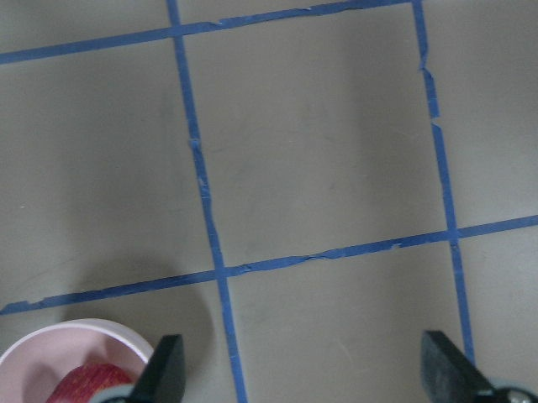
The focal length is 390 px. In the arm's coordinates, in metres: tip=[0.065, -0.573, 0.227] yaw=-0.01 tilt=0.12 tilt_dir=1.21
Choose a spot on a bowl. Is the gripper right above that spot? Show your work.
Bowl: at (38, 361)
Spot straight below the gripper: (274, 265)
Error right in the image ~ -0.232 m
Error up in the image ~ -0.089 m
Image right, in the arm's axes = (cos(yaw), sin(yaw)) = (cos(-0.01), sin(-0.01)) = (1.000, -0.010)
Image up, in the arm's axes = (-sin(yaw), cos(yaw)) = (0.010, 1.000)
Move = error right * image right + error up * image up = -0.232 * (1.000, -0.010) + (-0.089) * (0.010, 1.000) = (-0.233, -0.087) m
New position = tip + move = (0.065, -0.573) + (-0.233, -0.087) = (-0.168, -0.660) m
Distance to move = sqrt((-0.233)**2 + (-0.087)**2) = 0.249 m
Lined up (within 0.02 m)? 0.249 >= 0.02, so no
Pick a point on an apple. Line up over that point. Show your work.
Apple: at (87, 379)
Spot straight below the gripper: (274, 265)
Error right in the image ~ -0.168 m
Error up in the image ~ -0.092 m
Image right, in the arm's axes = (cos(yaw), sin(yaw)) = (cos(-0.01), sin(-0.01)) = (1.000, -0.010)
Image up, in the arm's axes = (-sin(yaw), cos(yaw)) = (0.010, 1.000)
Move = error right * image right + error up * image up = -0.168 * (1.000, -0.010) + (-0.092) * (0.010, 1.000) = (-0.169, -0.090) m
New position = tip + move = (0.065, -0.573) + (-0.169, -0.090) = (-0.104, -0.663) m
Distance to move = sqrt((-0.169)**2 + (-0.090)**2) = 0.191 m
Lined up before moving (within 0.02 m)? 0.191 >= 0.02, so no
